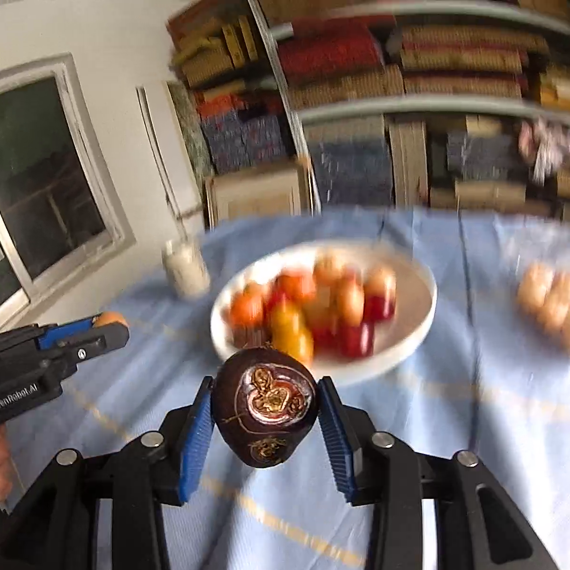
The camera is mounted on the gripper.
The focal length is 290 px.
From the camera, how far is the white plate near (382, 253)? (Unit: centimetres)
around 36.8 cm

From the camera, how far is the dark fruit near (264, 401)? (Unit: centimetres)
around 10.2 cm

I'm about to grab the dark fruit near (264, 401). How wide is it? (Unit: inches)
around 1.6 in

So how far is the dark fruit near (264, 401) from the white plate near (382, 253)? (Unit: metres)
around 0.329 m

